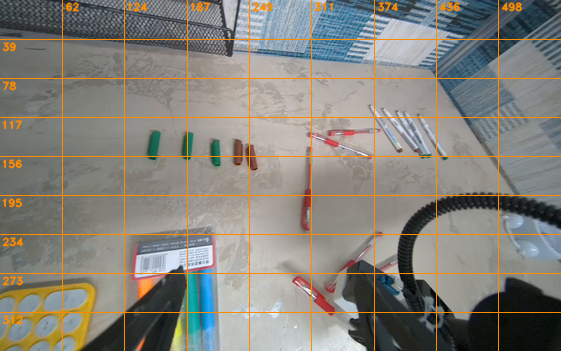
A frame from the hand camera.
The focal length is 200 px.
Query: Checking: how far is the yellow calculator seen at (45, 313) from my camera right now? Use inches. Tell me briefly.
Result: Around 7.7 inches.
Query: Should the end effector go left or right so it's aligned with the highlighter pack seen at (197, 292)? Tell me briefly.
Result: Left!
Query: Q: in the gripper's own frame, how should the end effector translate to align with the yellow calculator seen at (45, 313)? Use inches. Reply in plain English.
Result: Needs 8.8 inches left and 4.7 inches down to point at the yellow calculator seen at (45, 313).
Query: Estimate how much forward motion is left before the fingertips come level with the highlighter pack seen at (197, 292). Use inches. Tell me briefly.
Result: 3.5 inches more.
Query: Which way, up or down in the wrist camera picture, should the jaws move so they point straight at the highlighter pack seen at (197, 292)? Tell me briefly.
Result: Down from the camera's view.
